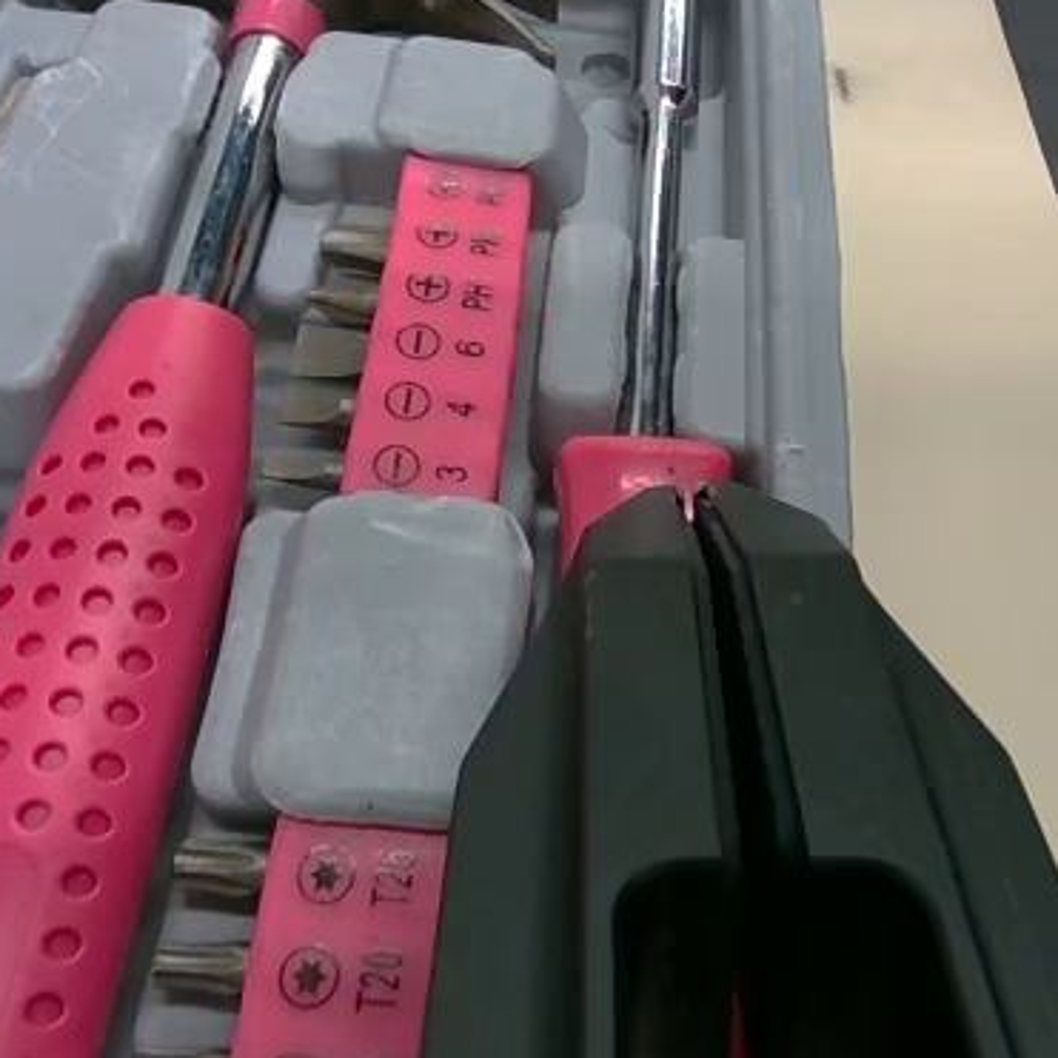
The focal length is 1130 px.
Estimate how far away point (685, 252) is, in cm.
13.5
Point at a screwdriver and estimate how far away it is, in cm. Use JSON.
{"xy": [1, 928], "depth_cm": 8.5}
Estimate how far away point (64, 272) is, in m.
0.120
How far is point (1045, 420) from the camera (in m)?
0.143
